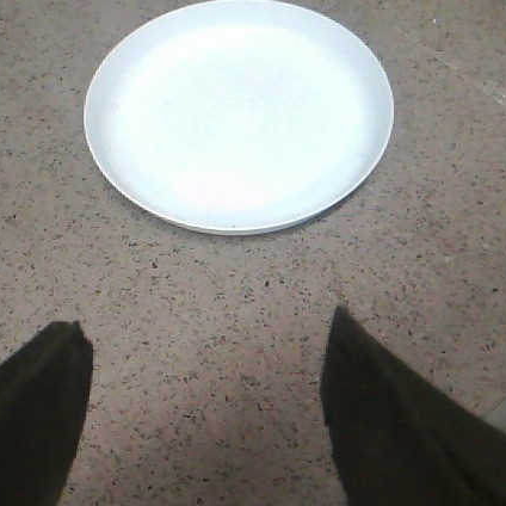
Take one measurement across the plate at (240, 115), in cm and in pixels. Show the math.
Real size ≈ 18.2 cm
Edges: (84, 117), (393, 117)
Size in the image = 393 - 84 = 309 px
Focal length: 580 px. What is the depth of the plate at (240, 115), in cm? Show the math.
Depth = focal length * real size / size in the image = 580 * 18.2 / 309 = 34.2 cm
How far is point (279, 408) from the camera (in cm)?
27.6
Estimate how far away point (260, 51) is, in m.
0.40
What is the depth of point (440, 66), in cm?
38.5
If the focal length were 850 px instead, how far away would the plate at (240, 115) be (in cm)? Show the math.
Depth = focal length * real size / size in the image = 850 * 18.2 / 309 = 50.1 cm
